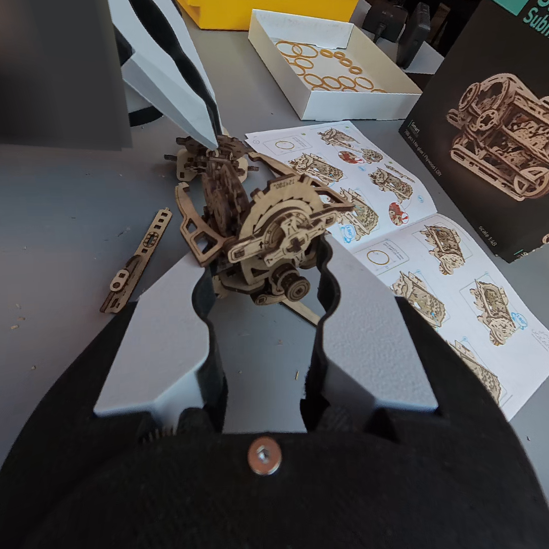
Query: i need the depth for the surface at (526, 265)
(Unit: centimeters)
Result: around 27.7 cm
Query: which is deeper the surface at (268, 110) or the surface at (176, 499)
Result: the surface at (268, 110)
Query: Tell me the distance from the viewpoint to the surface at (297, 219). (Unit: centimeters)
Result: around 11.4 cm
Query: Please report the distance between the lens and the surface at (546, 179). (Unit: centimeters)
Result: around 22.4 cm
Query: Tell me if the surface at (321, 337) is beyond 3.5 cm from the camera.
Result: yes
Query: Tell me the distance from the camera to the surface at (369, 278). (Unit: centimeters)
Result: around 10.3 cm
